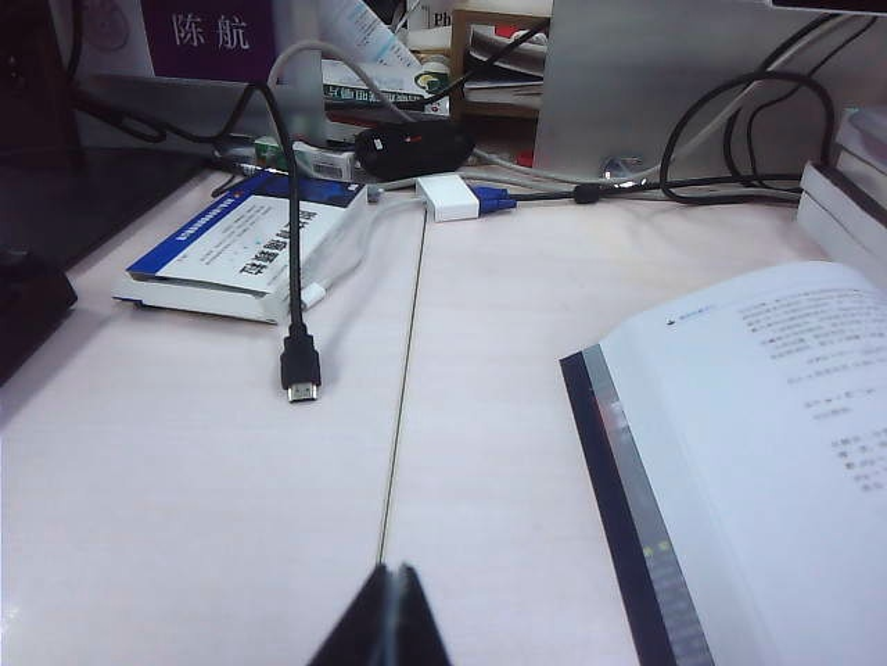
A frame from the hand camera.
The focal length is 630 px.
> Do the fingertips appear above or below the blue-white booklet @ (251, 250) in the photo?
below
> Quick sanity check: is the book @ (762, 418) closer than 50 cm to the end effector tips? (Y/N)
Y
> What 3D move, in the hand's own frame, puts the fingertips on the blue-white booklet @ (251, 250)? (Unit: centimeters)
12 cm to the left, then 7 cm down, then 31 cm forward
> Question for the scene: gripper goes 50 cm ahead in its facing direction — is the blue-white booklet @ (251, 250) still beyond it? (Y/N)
N
